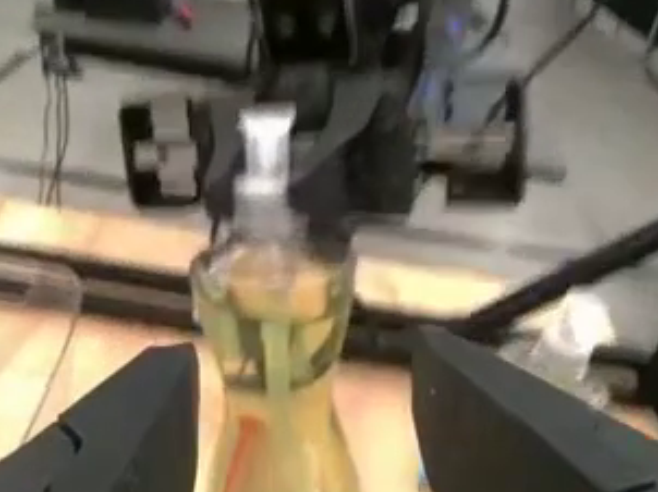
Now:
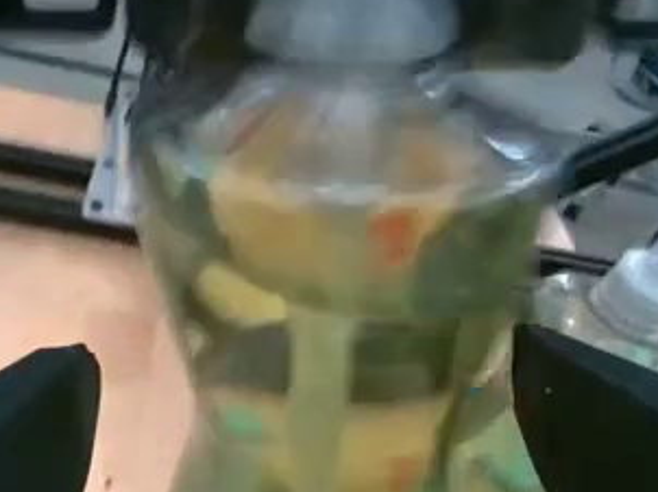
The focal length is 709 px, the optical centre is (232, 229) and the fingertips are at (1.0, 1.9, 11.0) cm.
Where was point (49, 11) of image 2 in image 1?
[172, 197]
